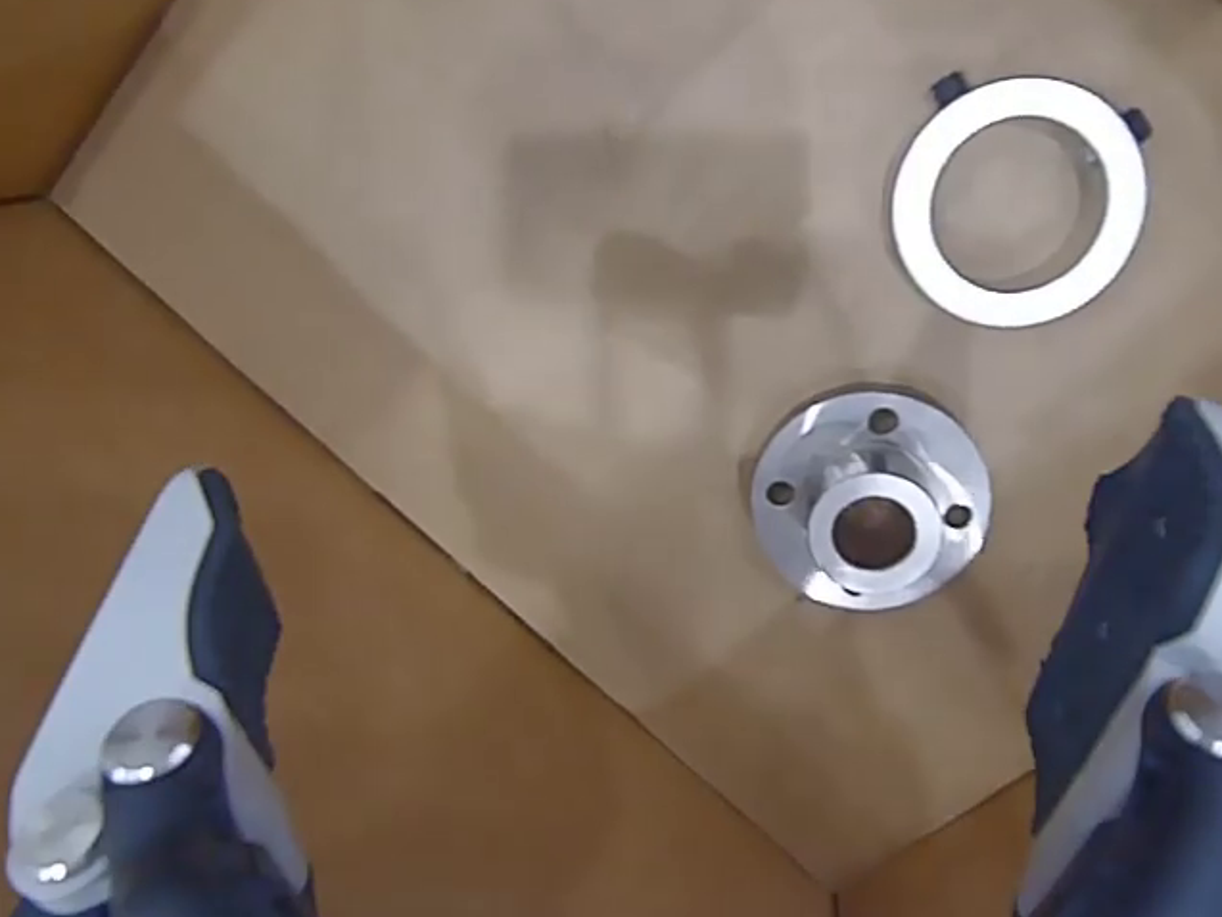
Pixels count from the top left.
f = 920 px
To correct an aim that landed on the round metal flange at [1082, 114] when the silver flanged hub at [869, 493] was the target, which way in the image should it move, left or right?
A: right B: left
B
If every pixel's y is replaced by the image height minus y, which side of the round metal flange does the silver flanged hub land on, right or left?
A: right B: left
B
